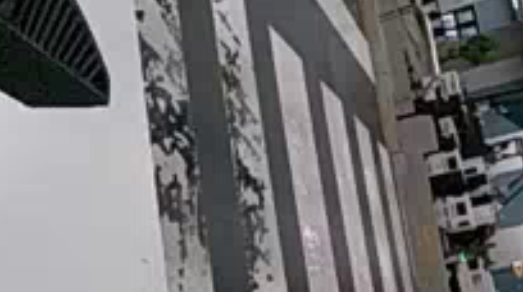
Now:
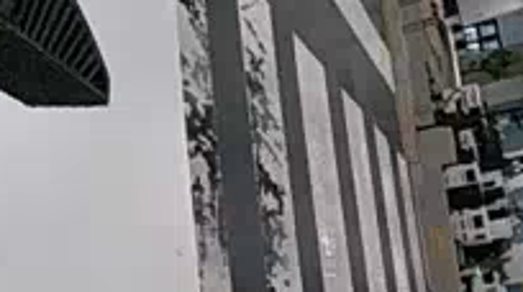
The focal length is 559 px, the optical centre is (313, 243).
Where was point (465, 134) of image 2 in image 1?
[445, 122]
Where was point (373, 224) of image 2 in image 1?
[355, 215]
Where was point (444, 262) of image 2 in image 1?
[429, 250]
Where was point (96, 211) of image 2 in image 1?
[51, 220]
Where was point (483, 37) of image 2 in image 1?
[460, 23]
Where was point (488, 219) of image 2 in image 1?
[471, 205]
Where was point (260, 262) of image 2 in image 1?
[241, 258]
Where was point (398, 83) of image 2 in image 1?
[378, 73]
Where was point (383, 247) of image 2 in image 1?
[366, 237]
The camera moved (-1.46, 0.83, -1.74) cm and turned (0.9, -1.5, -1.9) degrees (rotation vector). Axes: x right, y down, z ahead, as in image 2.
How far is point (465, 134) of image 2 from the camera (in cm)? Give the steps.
In image 1: (445, 122)
Lens distortion: small
Corrected for the turn = (445, 122) rotated by (-0.9, 1.5, 1.9) degrees = (464, 135)
Parallax in x = 464 − 465 = -1 px, too small to triangulate
Depth by eye ≈ 909.5 cm
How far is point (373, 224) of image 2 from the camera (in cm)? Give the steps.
In image 1: (355, 215)
Lens distortion: small
Corrected for the turn = (355, 215) rotated by (-0.9, 1.5, 1.9) degrees = (370, 225)
Parallax in x = 370 − 373 = -3 px, too small to triangulate
Depth by eye ≈ 449.3 cm
